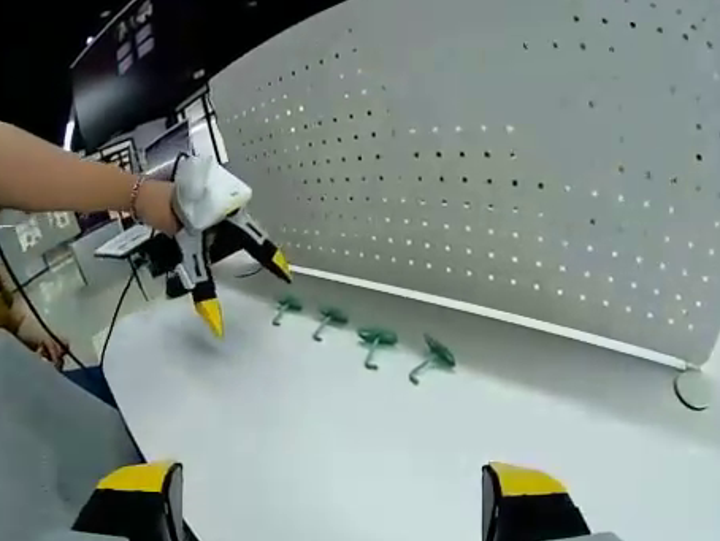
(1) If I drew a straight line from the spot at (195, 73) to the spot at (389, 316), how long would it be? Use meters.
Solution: 0.646m.
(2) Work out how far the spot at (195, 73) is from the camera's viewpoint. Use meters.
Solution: 0.576m.
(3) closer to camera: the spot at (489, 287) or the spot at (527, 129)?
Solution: The spot at (527, 129).
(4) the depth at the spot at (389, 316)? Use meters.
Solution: 0.396m.
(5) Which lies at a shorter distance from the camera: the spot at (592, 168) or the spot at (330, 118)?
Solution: The spot at (592, 168).
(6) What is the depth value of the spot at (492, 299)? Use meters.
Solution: 0.353m.
